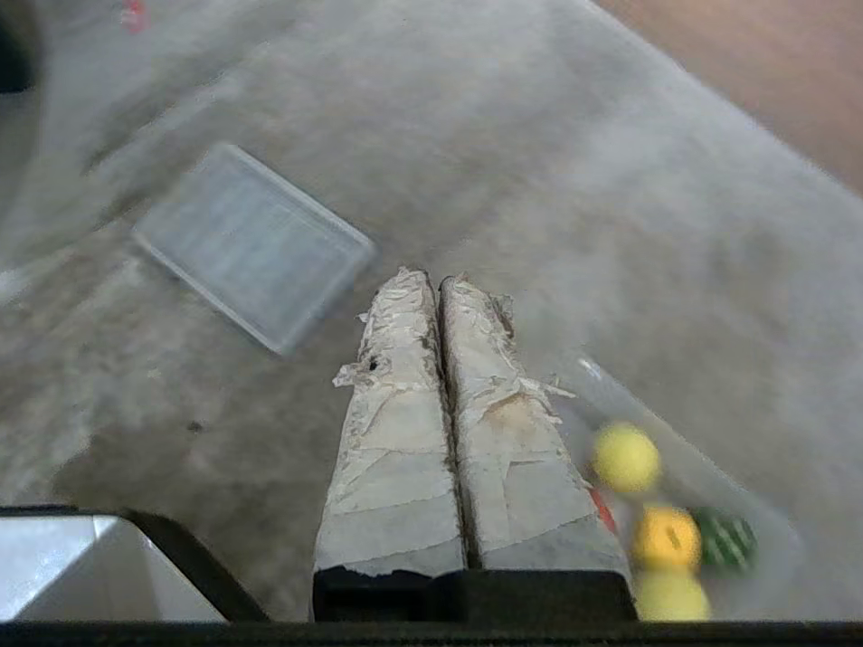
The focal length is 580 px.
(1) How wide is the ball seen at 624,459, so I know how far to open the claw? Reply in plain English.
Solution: Probably around 3 inches.
